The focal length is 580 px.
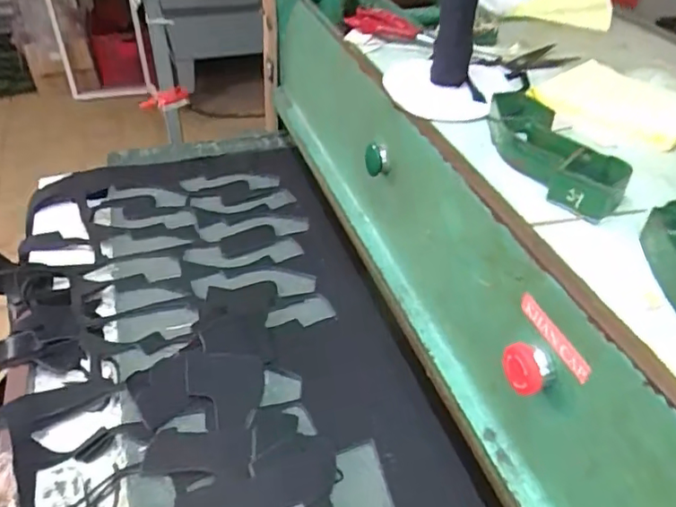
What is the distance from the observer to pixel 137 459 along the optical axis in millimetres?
619

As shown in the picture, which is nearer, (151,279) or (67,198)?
(151,279)

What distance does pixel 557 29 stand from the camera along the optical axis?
75.7cm

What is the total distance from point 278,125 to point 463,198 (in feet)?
2.227

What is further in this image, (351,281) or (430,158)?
(351,281)

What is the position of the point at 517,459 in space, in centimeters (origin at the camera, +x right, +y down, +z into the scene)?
(16.1, 18.5, 51.6)

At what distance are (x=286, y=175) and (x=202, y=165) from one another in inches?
6.97

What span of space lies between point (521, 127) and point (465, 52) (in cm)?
10.8

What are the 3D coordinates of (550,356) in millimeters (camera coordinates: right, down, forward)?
(162, 79, 441)

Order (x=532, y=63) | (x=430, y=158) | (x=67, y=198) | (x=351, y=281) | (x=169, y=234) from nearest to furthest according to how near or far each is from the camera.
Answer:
(x=430, y=158), (x=532, y=63), (x=351, y=281), (x=169, y=234), (x=67, y=198)

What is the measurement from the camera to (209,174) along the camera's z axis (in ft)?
3.329

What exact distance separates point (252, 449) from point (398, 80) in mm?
419

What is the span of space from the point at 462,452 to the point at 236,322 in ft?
1.080

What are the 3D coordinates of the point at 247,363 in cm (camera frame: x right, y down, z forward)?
(-11.2, 13.5, 70.6)

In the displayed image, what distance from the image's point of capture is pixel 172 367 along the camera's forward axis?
707 millimetres

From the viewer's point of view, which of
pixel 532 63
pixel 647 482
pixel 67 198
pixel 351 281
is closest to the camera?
pixel 647 482

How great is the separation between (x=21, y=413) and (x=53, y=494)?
0.102 meters

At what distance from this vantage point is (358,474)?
1.991 feet

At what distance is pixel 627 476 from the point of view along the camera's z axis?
38.6 centimetres

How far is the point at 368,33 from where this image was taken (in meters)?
0.731

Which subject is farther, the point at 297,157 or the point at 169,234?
the point at 297,157

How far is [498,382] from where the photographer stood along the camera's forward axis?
1.690ft

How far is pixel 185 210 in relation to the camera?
3.176 ft
